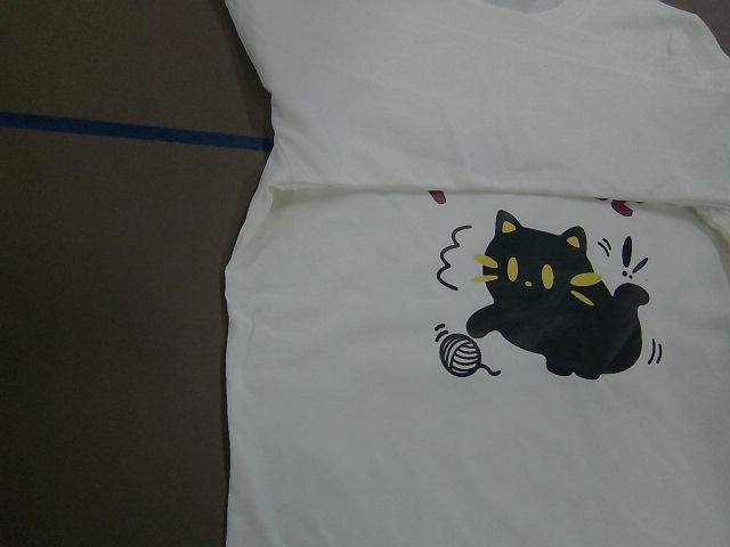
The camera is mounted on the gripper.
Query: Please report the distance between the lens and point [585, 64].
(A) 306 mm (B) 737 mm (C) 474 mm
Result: C
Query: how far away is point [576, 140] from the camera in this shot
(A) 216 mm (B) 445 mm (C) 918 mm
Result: B
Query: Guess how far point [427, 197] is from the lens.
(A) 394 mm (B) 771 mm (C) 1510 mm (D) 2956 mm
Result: A
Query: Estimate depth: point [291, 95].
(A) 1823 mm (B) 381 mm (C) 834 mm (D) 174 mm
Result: B
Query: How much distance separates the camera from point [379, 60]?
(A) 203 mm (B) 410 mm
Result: B
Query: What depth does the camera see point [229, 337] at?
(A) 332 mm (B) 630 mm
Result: A
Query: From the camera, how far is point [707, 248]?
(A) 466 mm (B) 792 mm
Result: A
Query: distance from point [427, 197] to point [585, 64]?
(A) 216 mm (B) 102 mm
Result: A
